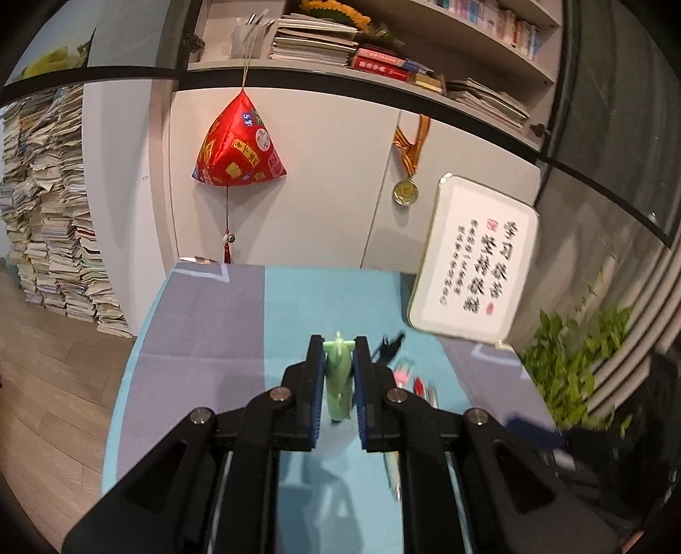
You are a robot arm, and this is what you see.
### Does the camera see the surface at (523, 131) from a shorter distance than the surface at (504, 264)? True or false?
False.

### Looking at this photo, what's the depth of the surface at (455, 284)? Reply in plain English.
The surface at (455, 284) appears at a camera distance of 36.4 centimetres.

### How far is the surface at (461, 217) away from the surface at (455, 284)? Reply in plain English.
The vector from the surface at (461, 217) to the surface at (455, 284) has a length of 10.1 centimetres.

